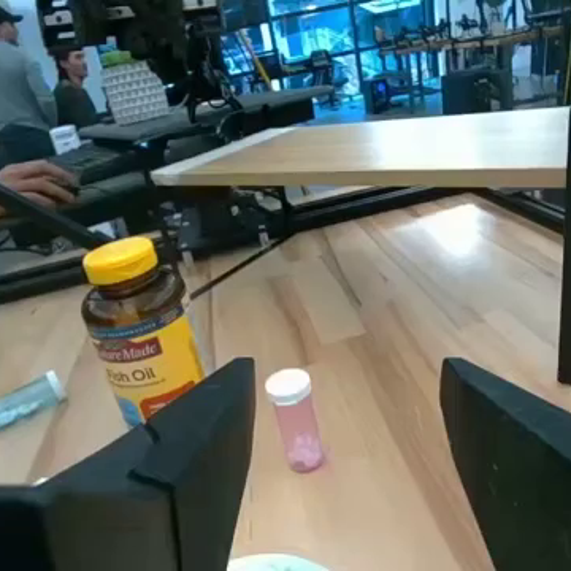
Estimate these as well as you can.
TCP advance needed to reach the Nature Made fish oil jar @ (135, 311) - 0.192 m.
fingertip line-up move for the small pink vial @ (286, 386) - Left 0.022 m, down 0.101 m.
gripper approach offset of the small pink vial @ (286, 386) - 0.160 m.
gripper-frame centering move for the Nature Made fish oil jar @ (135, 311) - Left 0.114 m, down 0.068 m.
